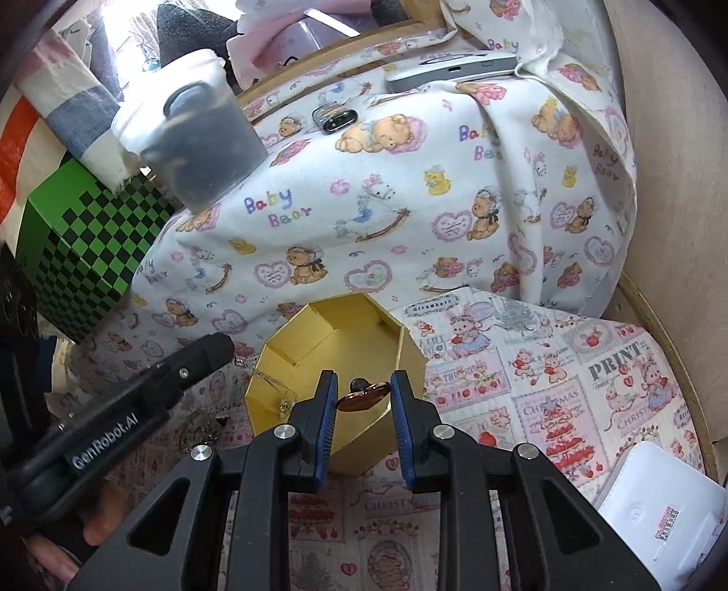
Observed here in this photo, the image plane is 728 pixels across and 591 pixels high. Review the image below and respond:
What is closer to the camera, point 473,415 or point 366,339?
point 473,415

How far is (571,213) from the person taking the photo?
0.17 metres

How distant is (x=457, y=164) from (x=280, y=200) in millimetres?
105

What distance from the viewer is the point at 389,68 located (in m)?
0.17

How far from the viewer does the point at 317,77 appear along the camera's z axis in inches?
7.01

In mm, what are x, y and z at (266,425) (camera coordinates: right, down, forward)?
(-70, 86, 179)

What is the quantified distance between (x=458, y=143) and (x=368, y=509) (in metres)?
0.22

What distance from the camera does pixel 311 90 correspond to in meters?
0.18

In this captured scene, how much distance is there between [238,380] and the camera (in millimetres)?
253

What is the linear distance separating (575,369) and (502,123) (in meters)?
0.16

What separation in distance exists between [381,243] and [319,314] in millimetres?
80

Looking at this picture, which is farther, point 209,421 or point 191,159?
point 209,421

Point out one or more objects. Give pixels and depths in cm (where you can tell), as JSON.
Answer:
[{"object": "copper-coloured earring", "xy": [364, 395], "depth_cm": 11.8}, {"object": "white box", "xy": [660, 513]}, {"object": "yellow octagonal box", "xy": [291, 359], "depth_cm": 23.2}, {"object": "chain", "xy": [273, 384]}]

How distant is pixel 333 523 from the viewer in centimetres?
13.9

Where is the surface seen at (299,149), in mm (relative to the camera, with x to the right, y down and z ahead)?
(-39, -94, 145)

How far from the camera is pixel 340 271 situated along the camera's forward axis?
0.672ft

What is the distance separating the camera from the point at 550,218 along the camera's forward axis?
0.17m

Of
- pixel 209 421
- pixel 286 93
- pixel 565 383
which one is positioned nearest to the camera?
pixel 565 383
